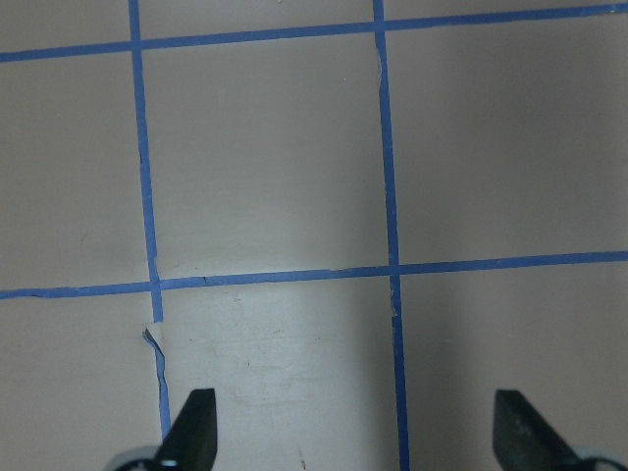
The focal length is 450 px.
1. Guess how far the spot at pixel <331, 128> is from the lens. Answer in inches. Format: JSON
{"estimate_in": 17.6}
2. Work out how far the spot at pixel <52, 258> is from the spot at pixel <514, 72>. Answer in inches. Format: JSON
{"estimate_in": 19.5}
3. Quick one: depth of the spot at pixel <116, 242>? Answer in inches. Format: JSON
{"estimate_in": 18.1}
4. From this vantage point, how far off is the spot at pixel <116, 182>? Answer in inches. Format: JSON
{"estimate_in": 17.9}
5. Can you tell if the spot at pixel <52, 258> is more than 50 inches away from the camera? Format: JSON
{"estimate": false}
